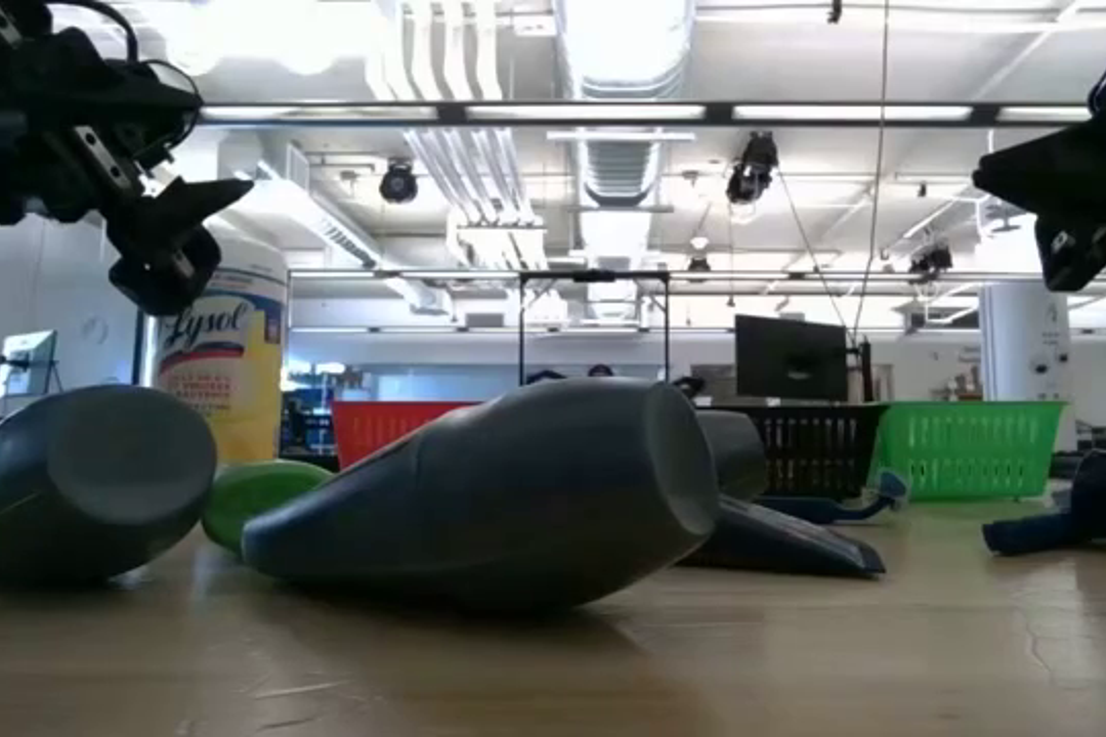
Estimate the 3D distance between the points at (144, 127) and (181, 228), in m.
0.095
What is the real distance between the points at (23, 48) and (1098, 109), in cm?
60.9
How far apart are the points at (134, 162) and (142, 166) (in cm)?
0.5
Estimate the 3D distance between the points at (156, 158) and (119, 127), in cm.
3.1
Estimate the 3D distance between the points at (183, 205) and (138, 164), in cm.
8.9
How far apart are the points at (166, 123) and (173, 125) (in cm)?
0.4
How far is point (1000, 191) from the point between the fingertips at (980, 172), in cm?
1.6
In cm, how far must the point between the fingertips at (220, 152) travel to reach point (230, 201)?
2.7
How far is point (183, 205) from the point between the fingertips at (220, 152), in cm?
4.5
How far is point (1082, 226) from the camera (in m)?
0.390
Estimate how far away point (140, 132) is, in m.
0.416
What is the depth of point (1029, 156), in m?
0.378
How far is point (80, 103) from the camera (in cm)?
32.4
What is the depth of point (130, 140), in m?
0.413
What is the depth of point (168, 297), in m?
0.423
